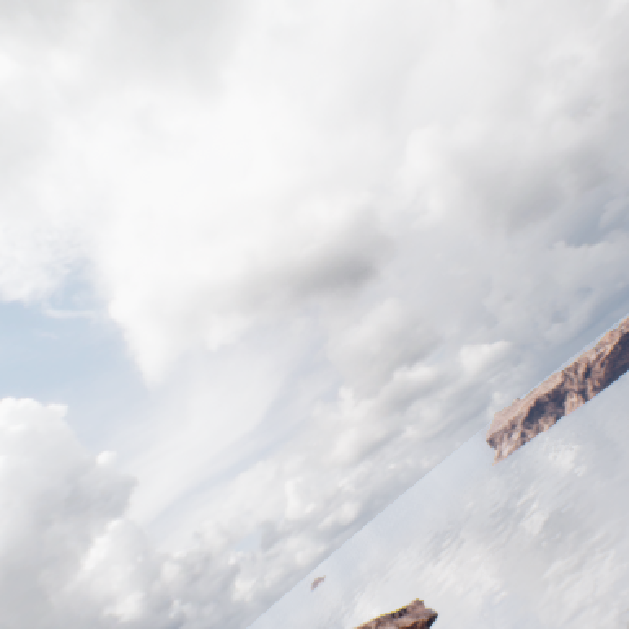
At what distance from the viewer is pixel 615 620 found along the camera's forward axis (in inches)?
2450

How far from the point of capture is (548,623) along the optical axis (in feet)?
241

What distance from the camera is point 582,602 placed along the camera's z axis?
71677mm

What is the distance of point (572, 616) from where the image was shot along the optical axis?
70.1m

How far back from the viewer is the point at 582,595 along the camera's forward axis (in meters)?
73.3
